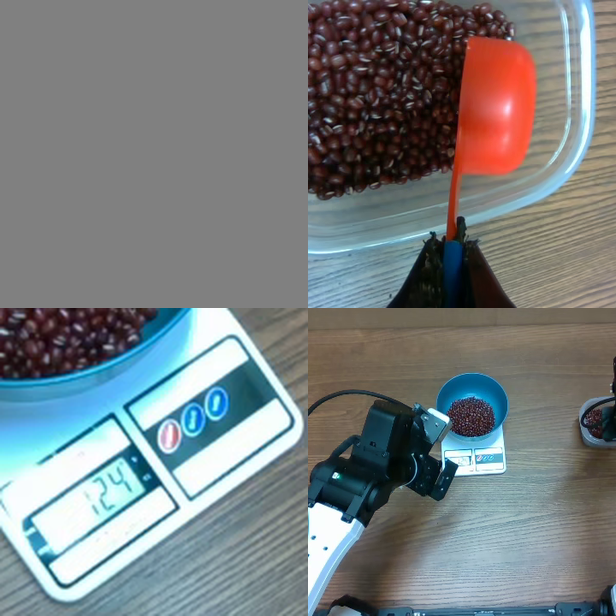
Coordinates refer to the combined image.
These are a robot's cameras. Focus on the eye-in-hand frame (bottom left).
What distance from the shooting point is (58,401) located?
12.48 inches

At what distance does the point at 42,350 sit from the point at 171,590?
129mm

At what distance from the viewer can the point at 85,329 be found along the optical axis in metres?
0.29

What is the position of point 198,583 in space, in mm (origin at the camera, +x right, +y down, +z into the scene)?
(22, 60, 325)

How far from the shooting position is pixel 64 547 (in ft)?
1.01

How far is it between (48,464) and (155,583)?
0.254 feet

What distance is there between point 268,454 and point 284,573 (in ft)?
0.20

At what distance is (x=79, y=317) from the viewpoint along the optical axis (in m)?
0.29

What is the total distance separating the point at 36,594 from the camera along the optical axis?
31.5 centimetres

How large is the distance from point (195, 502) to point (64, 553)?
0.07m

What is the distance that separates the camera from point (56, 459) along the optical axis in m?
0.31

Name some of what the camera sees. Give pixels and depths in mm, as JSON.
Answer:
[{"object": "white scale", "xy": [122, 479], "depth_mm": 316}]

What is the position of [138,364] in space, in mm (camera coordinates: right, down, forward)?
(-8, -46, 327)

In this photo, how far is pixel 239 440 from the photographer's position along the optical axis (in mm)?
329

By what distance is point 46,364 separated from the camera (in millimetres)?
286
